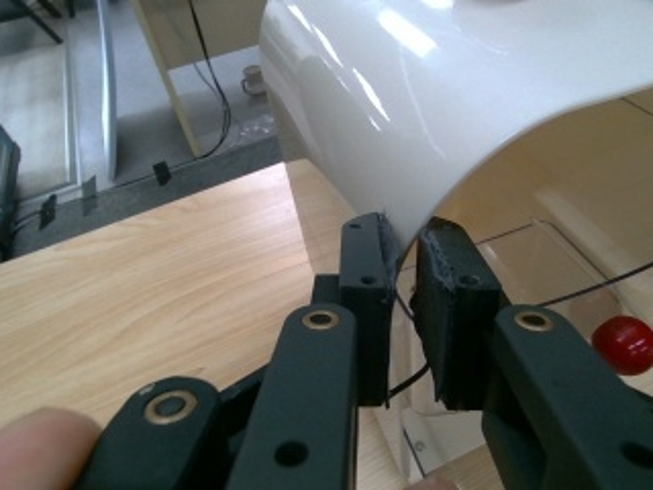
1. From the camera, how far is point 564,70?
0.09 m
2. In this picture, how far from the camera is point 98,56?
2.45 m
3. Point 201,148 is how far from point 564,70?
1.69 m
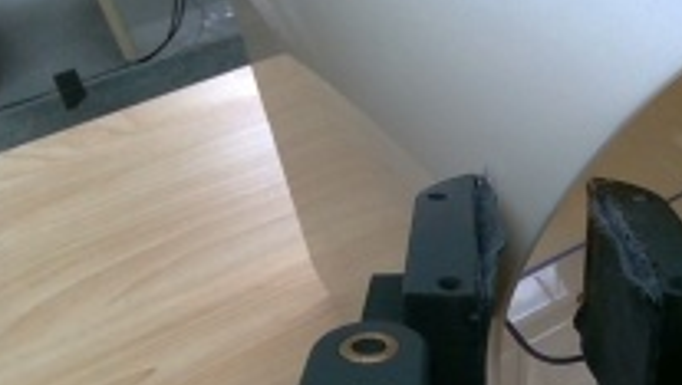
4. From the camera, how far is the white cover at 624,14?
0.09 m
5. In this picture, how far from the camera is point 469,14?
0.11 m
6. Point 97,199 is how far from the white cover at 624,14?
0.35 m
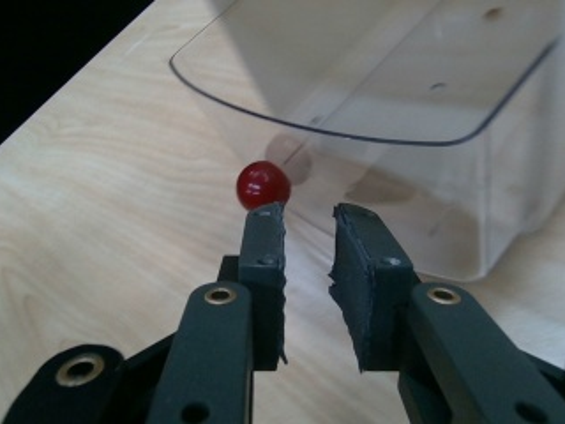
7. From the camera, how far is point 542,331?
0.12 m
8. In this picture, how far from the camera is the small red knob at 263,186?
0.16 m
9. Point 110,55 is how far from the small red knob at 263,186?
0.38 m
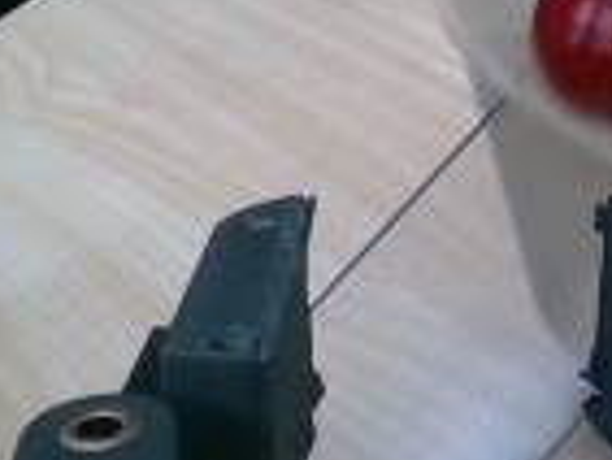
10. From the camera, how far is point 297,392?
0.09 m
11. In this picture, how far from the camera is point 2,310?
0.32 m
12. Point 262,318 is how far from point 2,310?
0.26 m
